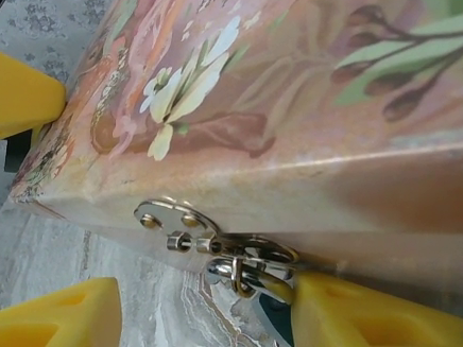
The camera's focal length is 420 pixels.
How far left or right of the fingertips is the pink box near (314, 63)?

right 14 millimeters

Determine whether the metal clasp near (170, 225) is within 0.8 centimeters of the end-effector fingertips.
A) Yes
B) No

B) No

